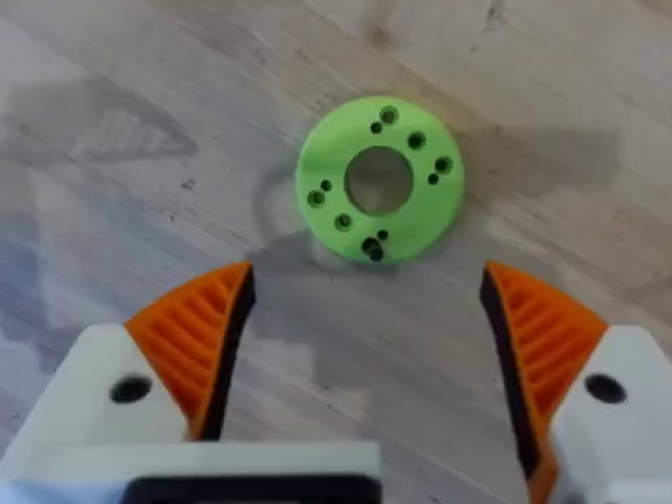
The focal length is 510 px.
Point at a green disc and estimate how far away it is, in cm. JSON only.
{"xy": [380, 121], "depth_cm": 26.4}
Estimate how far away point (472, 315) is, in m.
0.296
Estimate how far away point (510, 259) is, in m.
0.290
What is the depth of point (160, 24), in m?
0.275
